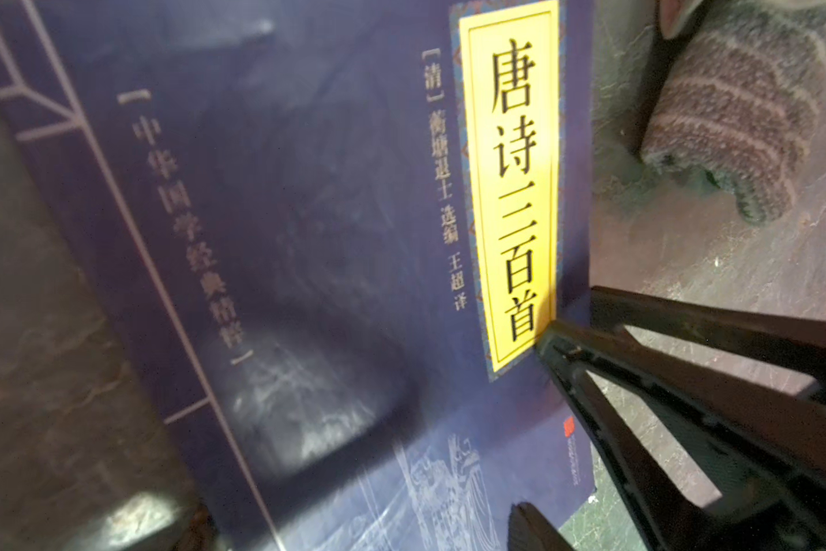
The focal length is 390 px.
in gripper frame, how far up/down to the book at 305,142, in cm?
up by 8 centimetres

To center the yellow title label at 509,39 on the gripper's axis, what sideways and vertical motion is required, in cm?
right by 3 centimetres and up by 10 centimetres

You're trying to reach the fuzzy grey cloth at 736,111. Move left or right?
right

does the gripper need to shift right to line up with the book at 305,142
no

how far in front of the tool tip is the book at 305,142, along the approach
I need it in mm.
approximately 22 millimetres

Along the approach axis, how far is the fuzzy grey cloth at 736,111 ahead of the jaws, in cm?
approximately 8 centimetres

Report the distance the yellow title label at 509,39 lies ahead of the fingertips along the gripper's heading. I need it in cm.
approximately 5 centimetres

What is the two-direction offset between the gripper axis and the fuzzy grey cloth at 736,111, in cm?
right by 13 centimetres and up by 8 centimetres

